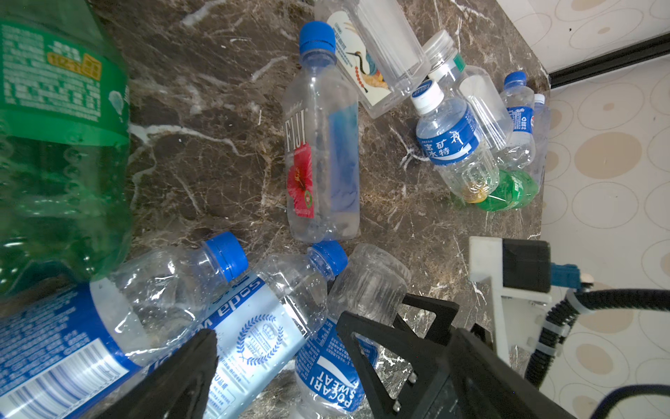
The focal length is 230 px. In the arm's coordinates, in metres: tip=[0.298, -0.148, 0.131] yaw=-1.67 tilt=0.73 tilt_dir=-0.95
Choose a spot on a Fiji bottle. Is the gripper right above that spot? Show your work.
Fiji bottle: pixel (321, 163)
Spot straight below the gripper: (269, 292)
Offset right in the picture: about 0.038 m
Offset up in the picture: about 0.082 m
Picture right, in the arm's axes = (cos(yaw), sin(yaw)) = (cos(-1.67), sin(-1.67)) = (-0.099, -0.995)
Picture up, in the arm's axes = (-sin(yaw), cos(yaw)) = (0.995, -0.099)
Move = offset right * picture right + offset up * picture up = 0.038 * (-0.099, -0.995) + 0.082 * (0.995, -0.099) = (0.078, -0.046) m
Target = tip + move = (0.298, -0.148) + (0.078, -0.046) = (0.376, -0.194) m
Length of the move = sqrt(0.078^2 + (-0.046)^2) = 0.091 m
Lined up (within 0.02 m)? 0.091 >= 0.02, so no
